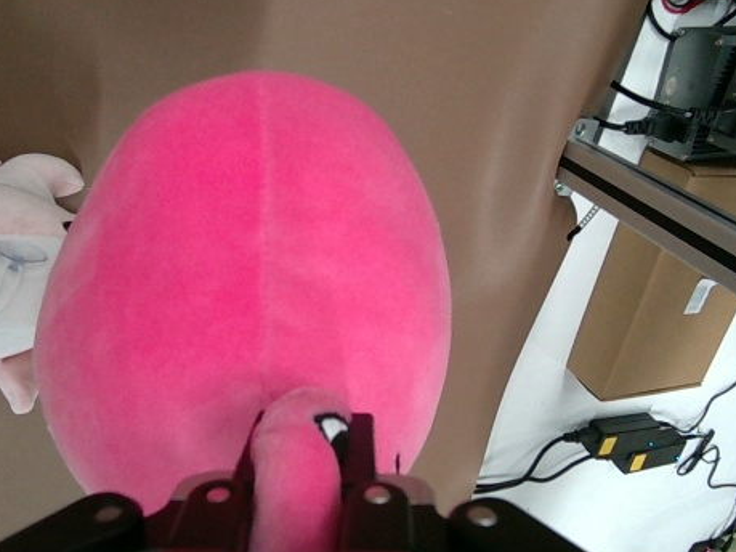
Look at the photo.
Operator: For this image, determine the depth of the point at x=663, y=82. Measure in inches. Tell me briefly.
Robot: 24.1 inches or so.
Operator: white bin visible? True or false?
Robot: False.
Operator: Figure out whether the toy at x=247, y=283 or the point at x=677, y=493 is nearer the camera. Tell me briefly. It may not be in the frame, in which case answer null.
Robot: The toy at x=247, y=283 sits closer.
